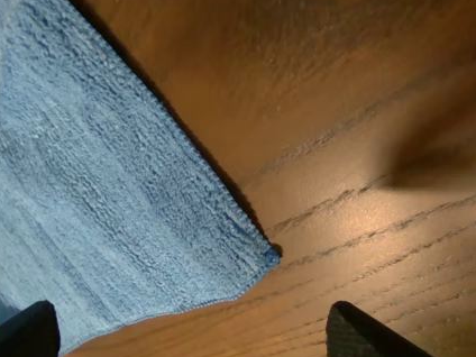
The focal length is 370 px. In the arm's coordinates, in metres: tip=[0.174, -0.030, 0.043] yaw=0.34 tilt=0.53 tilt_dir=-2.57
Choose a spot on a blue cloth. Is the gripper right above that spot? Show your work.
Blue cloth: pixel (54, 174)
Spot straight below the gripper: (265, 217)
Gap right in the picture ≈ -0.119 m
Gap up in the picture ≈ -0.015 m, ignoring height (the point only appears above the landing spot because of the viewpoint)
Picture right, in the arm's axes = (cos(yaw), sin(yaw)) = (cos(0.34), sin(0.34)) = (0.943, 0.333)
Picture up, in the arm's axes = (-sin(yaw), cos(yaw)) = (-0.333, 0.943)
Move = gap right * picture right + gap up * picture up = -0.119 * (0.943, 0.333) + (-0.015) * (-0.333, 0.943) = (-0.107, -0.054) m
New position = tip + move = (0.174, -0.030) + (-0.107, -0.054) = (0.067, -0.084) m
Distance to move = sqrt((-0.107)^2 + (-0.054)^2) = 0.120 m
Lined up (within 0.02 m)? 0.120 >= 0.02, so no
